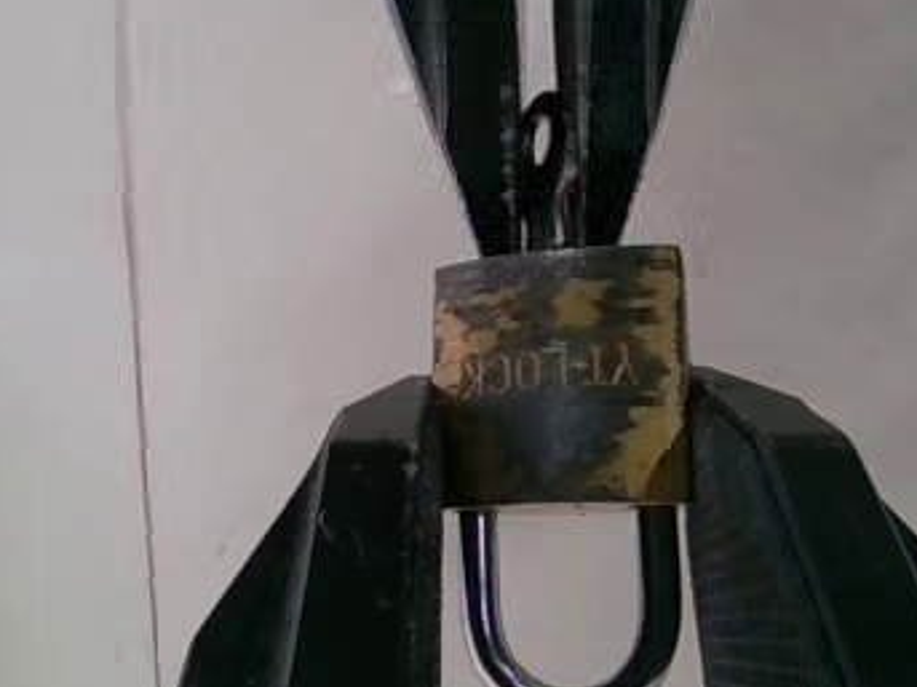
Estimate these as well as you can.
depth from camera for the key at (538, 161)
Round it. Looks like 0.11 m.
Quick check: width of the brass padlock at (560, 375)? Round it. Roughly 0.02 m.
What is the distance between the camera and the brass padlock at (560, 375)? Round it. That's 0.09 m.
